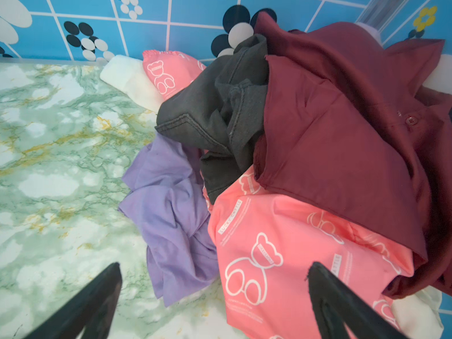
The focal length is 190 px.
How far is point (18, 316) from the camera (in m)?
0.243
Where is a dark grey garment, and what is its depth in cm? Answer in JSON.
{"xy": [211, 118], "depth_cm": 24.7}
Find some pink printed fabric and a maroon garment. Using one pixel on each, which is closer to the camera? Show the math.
Pink printed fabric: pixel (171, 69), depth ~ 36.0 cm
Maroon garment: pixel (357, 149), depth ~ 20.0 cm
Comparison: 20.0 < 36.0
Closer to the camera: maroon garment
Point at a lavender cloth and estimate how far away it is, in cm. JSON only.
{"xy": [163, 205], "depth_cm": 26.0}
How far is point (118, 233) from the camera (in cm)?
29.3
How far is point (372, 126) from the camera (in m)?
0.233
